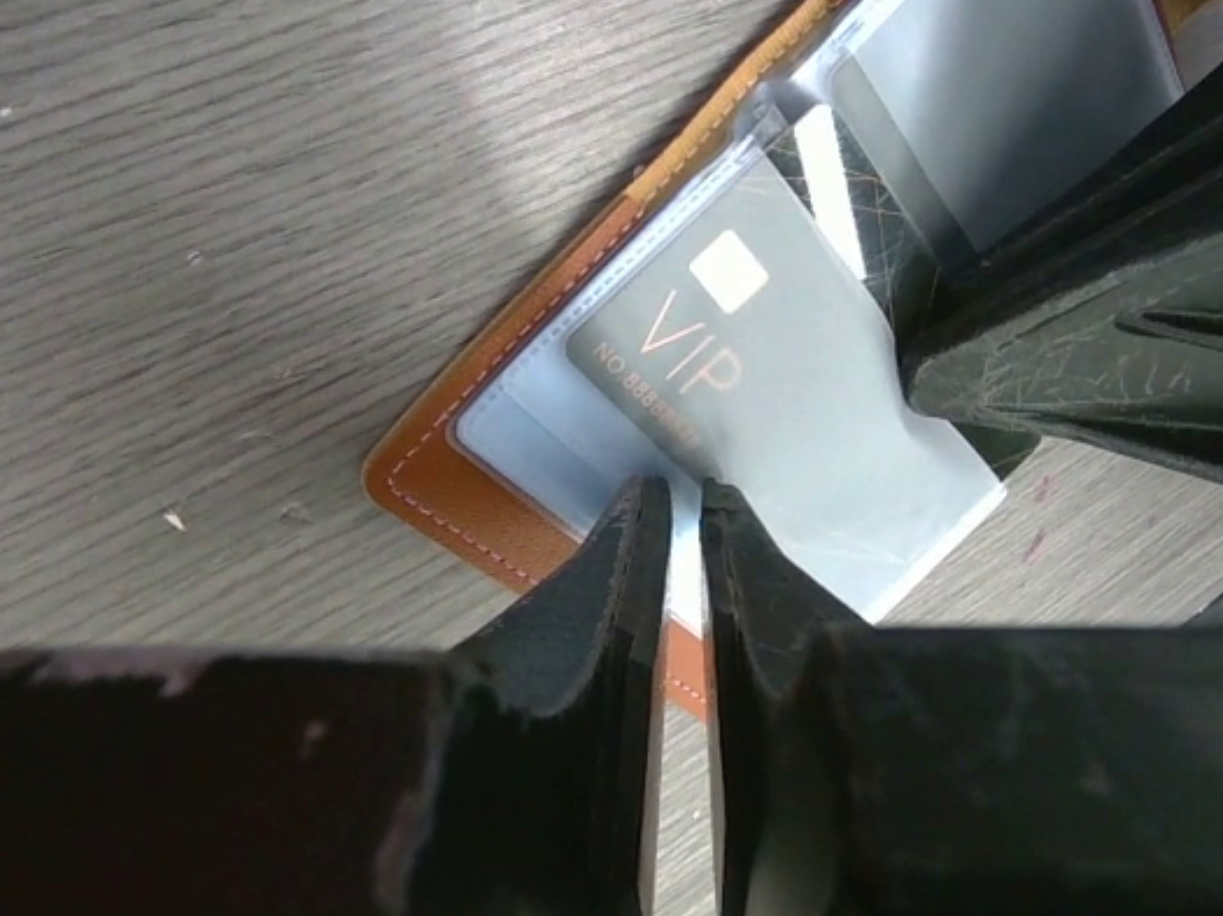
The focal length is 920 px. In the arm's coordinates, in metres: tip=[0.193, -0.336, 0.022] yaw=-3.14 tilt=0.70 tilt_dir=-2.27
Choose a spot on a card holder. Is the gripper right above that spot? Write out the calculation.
Card holder: pixel (422, 474)
Going straight down, the gripper lands at: (652, 472)
Offset right in the image ≈ -0.039 m
Offset up in the image ≈ 0.010 m
Image right, in the arm's axes = (cos(yaw), sin(yaw)) = (cos(-3.14), sin(-3.14)) = (-1.000, -0.002)
Image up, in the arm's axes = (-sin(yaw), cos(yaw)) = (0.002, -1.000)
Move = offset right × image right + offset up × image up = -0.039 × (-1.000, -0.002) + 0.010 × (0.002, -1.000) = (0.039, -0.010) m
Target = tip + move = (0.193, -0.336) + (0.039, -0.010) = (0.232, -0.346) m
Distance to move = √(0.039² + (-0.010)²) = 0.040 m
Lined up (within 0.02 m)? 0.040 ≥ 0.02, so no
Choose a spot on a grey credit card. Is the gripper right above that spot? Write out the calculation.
Grey credit card: pixel (741, 346)
Going straight down, the gripper lands at: (652, 472)
Offset right in the image ≈ 0.011 m
Offset up in the image ≈ 0.024 m
Image right, in the arm's axes = (cos(yaw), sin(yaw)) = (cos(-3.14), sin(-3.14)) = (-1.000, -0.002)
Image up, in the arm's axes = (-sin(yaw), cos(yaw)) = (0.002, -1.000)
Move = offset right × image right + offset up × image up = 0.011 × (-1.000, -0.002) + 0.024 × (0.002, -1.000) = (-0.011, -0.024) m
Target = tip + move = (0.193, -0.336) + (-0.011, -0.024) = (0.182, -0.360) m
Distance to move = √((-0.011)² + (-0.024)²) = 0.026 m
Lined up (within 0.02 m)? 0.026 ≥ 0.02, so no
